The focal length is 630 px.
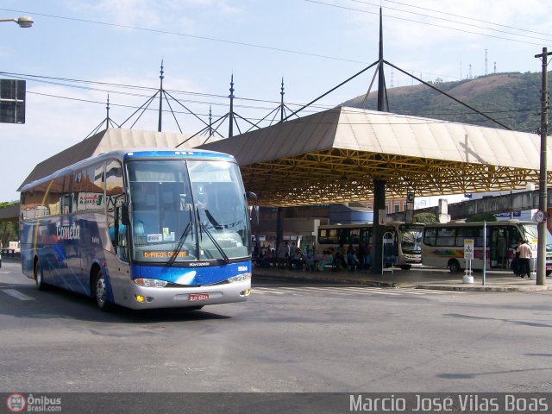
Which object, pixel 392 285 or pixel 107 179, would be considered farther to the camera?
pixel 392 285

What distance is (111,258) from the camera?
42.4ft

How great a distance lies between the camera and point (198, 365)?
8258 millimetres

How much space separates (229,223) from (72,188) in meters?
5.65

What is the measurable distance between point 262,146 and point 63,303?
1408cm

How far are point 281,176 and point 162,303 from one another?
24948mm

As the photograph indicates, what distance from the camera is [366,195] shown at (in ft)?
163

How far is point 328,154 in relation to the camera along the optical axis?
26.8 m

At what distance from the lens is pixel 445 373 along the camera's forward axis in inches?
312

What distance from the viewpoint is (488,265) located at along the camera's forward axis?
3359 centimetres

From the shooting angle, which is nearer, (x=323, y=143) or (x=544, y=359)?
(x=544, y=359)

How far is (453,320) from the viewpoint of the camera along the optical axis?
13422 millimetres

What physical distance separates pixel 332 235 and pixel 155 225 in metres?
34.7

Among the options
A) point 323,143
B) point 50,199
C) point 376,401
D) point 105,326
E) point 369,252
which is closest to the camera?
point 376,401

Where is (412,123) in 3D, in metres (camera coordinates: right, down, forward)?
(5.42, -3.30, 24.84)

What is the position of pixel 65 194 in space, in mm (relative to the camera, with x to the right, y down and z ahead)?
(-5658, -336, 16797)

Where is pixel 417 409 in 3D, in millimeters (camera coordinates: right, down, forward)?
(1417, 2032, 6289)

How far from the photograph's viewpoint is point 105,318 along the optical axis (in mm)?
12961

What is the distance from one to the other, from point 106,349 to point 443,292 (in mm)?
15852

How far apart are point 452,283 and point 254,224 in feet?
45.2

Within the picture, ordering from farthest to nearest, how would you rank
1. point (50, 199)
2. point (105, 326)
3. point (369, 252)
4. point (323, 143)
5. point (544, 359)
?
point (369, 252) → point (323, 143) → point (50, 199) → point (105, 326) → point (544, 359)

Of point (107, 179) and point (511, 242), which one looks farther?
point (511, 242)

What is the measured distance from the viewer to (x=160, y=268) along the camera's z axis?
465 inches
